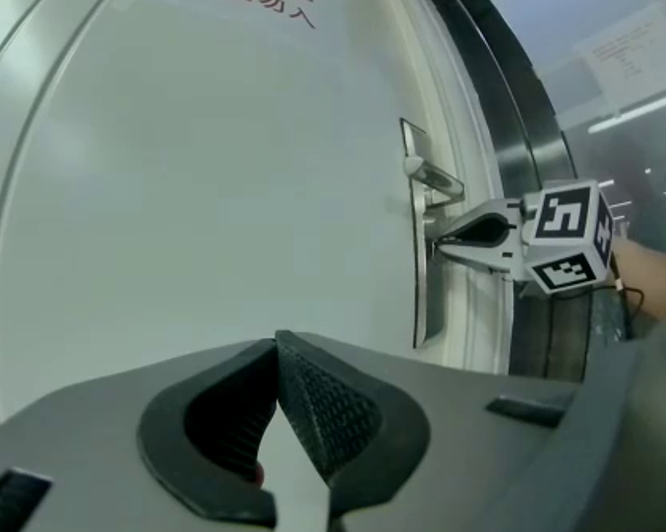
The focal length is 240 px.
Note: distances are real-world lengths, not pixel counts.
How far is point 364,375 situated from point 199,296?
13.6 cm

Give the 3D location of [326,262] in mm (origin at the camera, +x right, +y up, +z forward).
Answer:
(-6, 3, 237)

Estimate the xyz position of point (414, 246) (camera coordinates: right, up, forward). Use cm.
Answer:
(11.0, 2.4, 33.0)

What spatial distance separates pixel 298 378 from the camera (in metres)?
0.096

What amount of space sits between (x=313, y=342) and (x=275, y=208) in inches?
5.30

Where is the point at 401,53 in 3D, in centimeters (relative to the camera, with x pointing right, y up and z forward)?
(16.7, 42.1, 38.1)

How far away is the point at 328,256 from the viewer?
23.9 cm

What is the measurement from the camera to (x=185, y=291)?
156 millimetres

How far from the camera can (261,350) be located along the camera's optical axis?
98 mm

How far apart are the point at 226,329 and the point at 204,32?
0.297 metres

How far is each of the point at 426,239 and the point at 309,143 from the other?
21.1 centimetres

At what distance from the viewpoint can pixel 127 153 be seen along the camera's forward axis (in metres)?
0.122

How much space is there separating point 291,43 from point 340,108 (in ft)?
0.354

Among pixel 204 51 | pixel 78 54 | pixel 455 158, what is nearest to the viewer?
pixel 78 54

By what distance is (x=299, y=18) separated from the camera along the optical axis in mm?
228

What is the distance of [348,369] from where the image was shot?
0.086 m

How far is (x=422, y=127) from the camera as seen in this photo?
0.377m

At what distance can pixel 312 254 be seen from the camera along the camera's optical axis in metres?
0.227

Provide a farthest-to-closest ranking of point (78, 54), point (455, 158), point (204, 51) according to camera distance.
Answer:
point (455, 158), point (204, 51), point (78, 54)

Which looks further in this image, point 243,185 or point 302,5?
point 302,5

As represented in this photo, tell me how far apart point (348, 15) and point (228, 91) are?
341 mm

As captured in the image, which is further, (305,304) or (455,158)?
(455,158)

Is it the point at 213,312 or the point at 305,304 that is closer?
the point at 213,312
